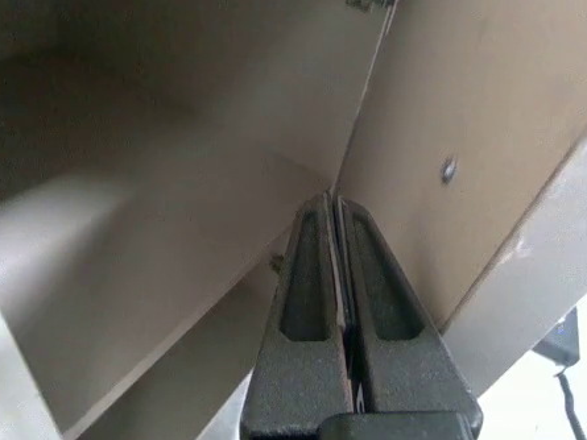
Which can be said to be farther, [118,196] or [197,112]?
[197,112]

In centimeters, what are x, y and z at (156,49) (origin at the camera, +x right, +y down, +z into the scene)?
(-17.6, -21.8, 55.5)

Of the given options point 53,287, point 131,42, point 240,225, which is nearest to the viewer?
point 53,287

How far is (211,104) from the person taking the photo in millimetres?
559

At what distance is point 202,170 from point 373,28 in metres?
0.24

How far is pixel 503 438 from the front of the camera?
740 mm

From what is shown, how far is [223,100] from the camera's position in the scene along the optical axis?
54.6 cm

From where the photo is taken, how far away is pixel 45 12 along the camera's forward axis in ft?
1.95

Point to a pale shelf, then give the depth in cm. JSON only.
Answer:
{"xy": [78, 240], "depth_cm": 39.0}

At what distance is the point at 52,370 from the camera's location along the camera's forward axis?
0.30 meters

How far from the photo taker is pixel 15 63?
58.0cm

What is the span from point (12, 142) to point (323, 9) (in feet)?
1.17

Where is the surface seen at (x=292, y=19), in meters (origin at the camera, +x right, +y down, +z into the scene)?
(-0.001, -0.205, 0.442)

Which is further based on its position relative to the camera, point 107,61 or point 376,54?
point 107,61

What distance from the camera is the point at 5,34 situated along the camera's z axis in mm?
572

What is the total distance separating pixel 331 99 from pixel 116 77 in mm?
334

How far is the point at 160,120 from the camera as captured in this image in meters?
0.56

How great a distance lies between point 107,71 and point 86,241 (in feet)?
1.09
